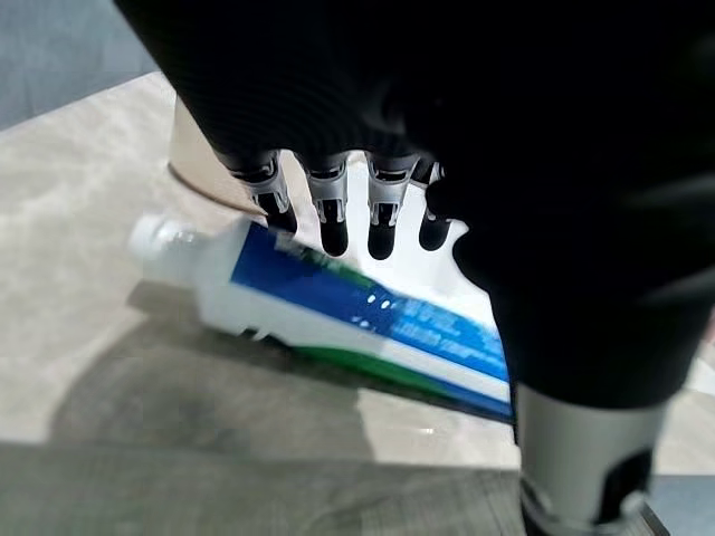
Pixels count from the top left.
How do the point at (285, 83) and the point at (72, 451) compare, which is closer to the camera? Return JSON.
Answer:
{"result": "point at (285, 83)"}
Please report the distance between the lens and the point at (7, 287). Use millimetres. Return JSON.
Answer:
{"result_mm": 153}
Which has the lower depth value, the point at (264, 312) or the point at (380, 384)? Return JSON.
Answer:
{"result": "point at (264, 312)"}
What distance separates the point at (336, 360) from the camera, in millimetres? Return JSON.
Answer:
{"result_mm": 174}
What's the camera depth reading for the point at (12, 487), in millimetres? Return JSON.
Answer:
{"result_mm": 125}
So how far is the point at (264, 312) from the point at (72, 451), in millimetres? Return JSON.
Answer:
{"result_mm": 91}
